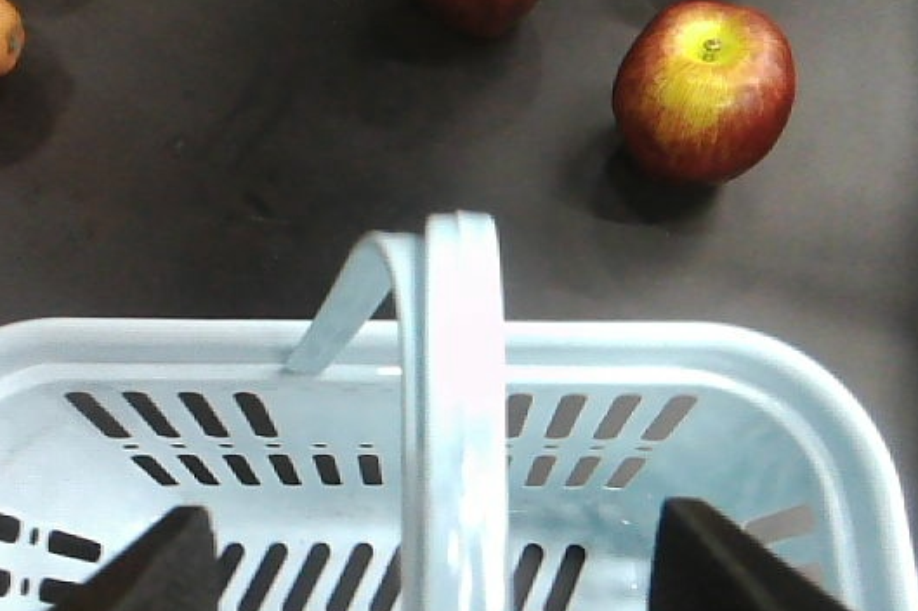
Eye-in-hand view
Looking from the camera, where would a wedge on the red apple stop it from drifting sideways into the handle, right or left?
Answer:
left
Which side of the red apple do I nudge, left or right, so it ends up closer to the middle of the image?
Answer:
right
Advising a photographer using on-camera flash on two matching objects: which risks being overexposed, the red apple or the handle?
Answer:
the handle
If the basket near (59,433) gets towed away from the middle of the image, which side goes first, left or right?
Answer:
left
